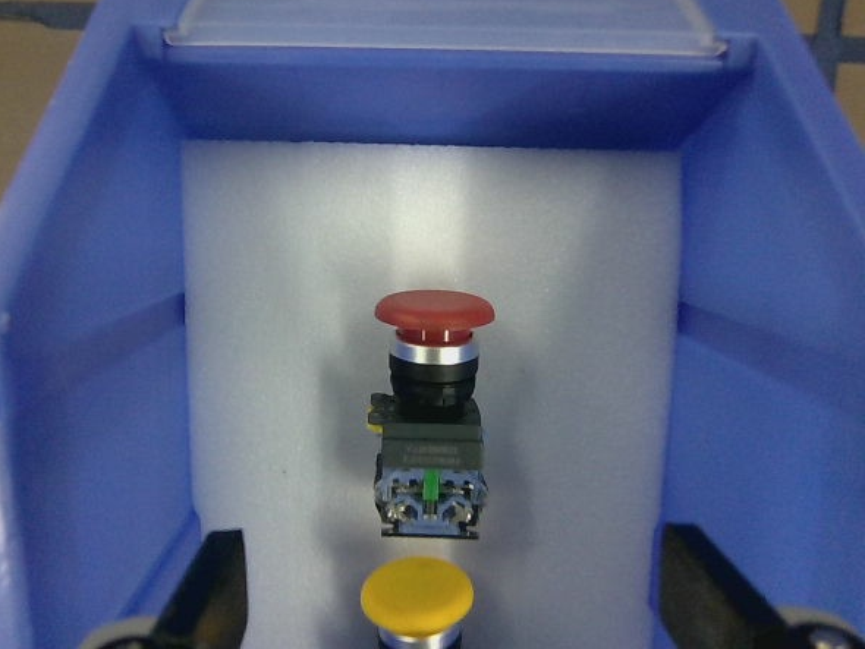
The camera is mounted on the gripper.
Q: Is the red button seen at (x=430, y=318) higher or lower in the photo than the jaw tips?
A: higher
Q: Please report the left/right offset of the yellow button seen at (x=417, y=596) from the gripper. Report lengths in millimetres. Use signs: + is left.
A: 6
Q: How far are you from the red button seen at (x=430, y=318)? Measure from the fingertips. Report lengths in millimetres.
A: 70
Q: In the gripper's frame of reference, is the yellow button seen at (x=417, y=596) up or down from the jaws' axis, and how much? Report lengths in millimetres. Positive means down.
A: 51
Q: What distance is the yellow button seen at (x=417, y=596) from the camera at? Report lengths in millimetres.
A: 231
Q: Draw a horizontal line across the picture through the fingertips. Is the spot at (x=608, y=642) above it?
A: no
